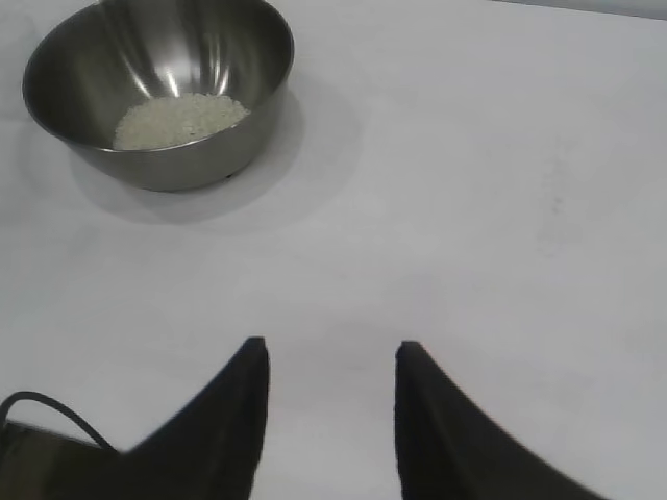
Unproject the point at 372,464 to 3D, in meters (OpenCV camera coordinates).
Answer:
(0.019, 0.120, 0.286)

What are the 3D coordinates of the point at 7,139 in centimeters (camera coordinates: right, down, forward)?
(-27.5, -8.3, 45.1)

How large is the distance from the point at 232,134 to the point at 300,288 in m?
0.11

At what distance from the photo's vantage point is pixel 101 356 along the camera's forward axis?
0.33 metres

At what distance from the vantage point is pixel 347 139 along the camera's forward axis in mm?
427

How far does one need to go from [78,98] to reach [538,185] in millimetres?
346

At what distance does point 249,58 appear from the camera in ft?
1.39

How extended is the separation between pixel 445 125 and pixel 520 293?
0.16m

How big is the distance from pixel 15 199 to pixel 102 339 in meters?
0.15

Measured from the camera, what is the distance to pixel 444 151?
0.41 meters

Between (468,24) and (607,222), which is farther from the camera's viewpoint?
(468,24)

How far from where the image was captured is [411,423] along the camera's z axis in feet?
0.34

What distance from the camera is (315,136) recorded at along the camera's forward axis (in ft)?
1.42

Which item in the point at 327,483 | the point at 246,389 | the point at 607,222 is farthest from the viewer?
the point at 607,222

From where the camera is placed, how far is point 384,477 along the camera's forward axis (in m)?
0.28

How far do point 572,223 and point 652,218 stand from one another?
54mm

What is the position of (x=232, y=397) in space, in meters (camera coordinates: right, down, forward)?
(-0.018, 0.027, 0.092)

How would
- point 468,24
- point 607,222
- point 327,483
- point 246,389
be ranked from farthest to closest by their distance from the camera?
1. point 468,24
2. point 607,222
3. point 327,483
4. point 246,389

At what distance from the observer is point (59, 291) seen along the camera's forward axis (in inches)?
14.27

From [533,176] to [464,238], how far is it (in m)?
0.08

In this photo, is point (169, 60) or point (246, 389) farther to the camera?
point (169, 60)

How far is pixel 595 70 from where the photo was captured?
1.513 ft
